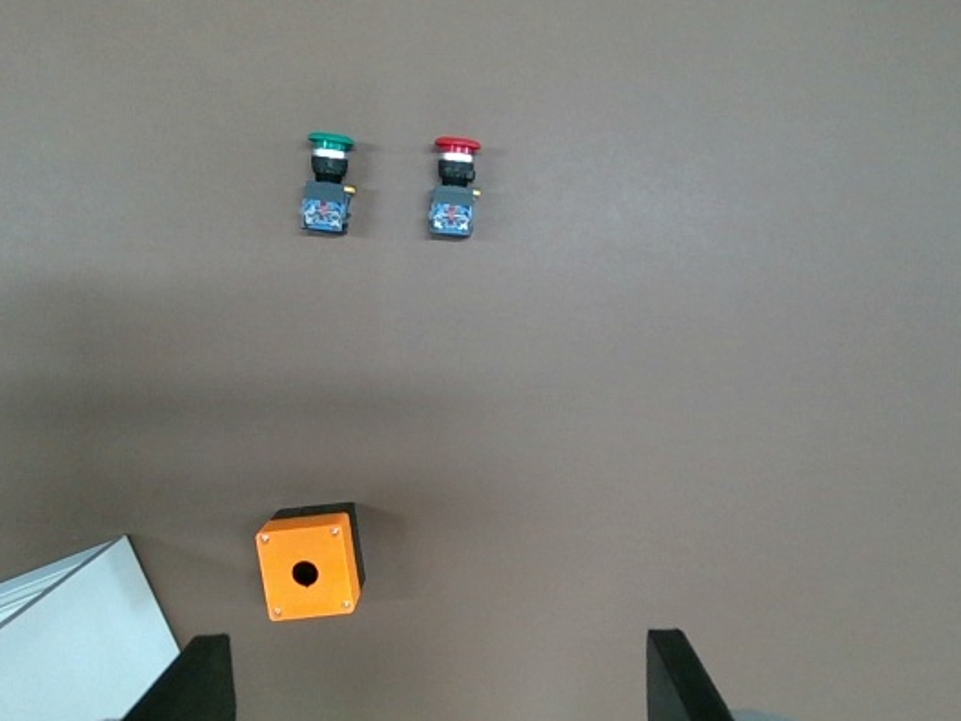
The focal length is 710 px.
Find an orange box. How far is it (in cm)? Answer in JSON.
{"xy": [310, 545], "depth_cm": 58.0}
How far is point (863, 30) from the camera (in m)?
0.58
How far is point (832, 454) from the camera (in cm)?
63.6
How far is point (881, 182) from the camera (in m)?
0.60
